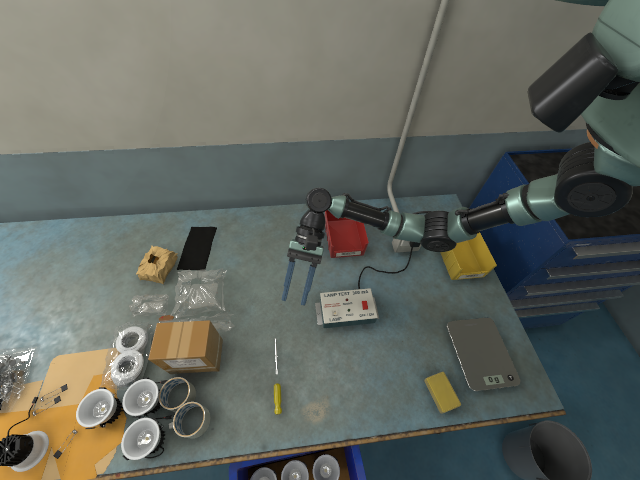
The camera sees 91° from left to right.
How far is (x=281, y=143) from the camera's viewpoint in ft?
3.807

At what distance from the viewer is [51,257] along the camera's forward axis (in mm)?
1171

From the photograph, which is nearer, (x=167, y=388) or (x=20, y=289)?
(x=167, y=388)

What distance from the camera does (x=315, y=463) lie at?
1047 mm

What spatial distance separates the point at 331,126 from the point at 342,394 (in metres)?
0.893

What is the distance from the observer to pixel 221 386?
940 millimetres

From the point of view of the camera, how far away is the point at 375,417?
2.980 ft

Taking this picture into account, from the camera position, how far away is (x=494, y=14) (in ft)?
2.932

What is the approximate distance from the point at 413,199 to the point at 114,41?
3.878 feet

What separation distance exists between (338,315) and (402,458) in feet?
3.165

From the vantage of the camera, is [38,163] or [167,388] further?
[38,163]

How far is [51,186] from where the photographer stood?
1.194 meters

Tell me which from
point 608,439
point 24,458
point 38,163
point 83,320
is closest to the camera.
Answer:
point 24,458

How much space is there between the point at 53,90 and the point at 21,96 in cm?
9.8

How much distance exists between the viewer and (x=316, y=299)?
3.658 ft

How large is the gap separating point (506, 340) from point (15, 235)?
6.087ft

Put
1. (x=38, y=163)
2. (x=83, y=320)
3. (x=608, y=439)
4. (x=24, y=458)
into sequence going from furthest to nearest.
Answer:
(x=608, y=439), (x=38, y=163), (x=83, y=320), (x=24, y=458)

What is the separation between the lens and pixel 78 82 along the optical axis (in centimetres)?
90.8

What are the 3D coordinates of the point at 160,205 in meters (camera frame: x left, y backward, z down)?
(0.684, -1.344, -0.148)

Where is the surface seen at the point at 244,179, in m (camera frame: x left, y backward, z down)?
(0.309, -1.282, -0.247)

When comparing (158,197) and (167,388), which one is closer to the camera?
(167,388)

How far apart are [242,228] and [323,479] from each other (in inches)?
36.90

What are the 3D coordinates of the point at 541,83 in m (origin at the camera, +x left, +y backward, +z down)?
(-0.281, -0.397, -0.198)
